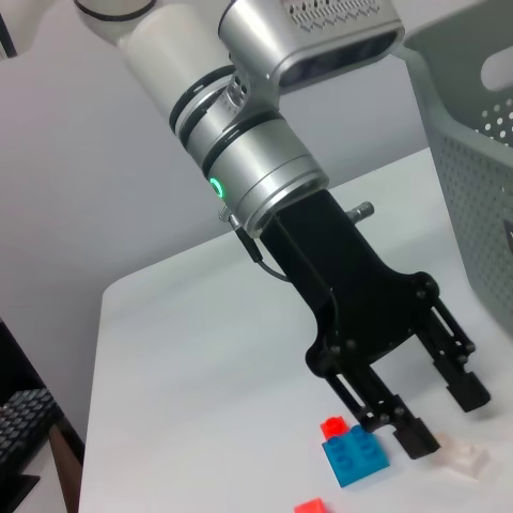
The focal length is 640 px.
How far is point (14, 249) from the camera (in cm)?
77.3
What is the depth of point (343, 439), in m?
0.404
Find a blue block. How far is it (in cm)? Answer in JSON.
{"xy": [355, 454], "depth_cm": 39.2}
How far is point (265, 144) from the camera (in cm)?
37.0
